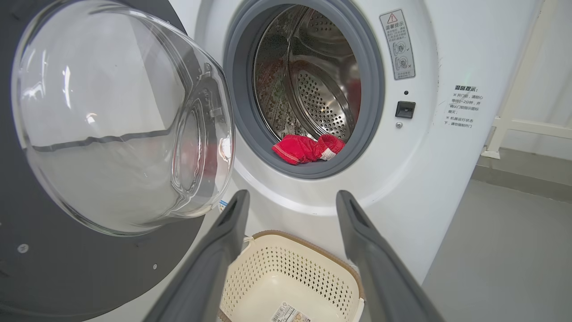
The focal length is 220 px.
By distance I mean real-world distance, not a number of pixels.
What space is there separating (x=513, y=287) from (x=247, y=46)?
84.7 cm

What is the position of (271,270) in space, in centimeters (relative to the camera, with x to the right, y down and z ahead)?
(-3.3, 29.2, 57.7)

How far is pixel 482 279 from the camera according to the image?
53.3 cm

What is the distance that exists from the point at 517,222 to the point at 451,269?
14.05 inches

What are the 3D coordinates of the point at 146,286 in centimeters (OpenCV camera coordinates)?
(-19.9, 18.3, 31.1)

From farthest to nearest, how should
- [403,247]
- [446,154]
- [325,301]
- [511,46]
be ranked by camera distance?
[325,301] > [403,247] > [446,154] > [511,46]

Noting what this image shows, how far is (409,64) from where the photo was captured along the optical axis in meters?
0.27

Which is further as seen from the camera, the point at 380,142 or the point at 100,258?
the point at 380,142

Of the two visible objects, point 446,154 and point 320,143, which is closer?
point 446,154

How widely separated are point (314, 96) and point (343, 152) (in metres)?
0.41

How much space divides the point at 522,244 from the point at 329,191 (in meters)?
0.68

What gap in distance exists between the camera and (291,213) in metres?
0.51

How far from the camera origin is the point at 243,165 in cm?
55.8

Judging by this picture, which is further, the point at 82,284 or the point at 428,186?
the point at 428,186

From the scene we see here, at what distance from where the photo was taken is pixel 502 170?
829mm

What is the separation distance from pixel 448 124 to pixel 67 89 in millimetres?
397

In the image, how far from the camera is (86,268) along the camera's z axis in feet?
0.73

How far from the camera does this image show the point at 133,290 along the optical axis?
287 millimetres

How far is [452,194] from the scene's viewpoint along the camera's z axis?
0.29 meters

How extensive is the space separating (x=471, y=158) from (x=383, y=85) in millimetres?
141

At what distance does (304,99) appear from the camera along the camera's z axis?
75.4 cm

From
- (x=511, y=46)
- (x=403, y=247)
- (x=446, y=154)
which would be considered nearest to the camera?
(x=511, y=46)

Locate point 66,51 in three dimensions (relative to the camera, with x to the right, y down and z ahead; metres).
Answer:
(-0.193, -0.097, 0.184)
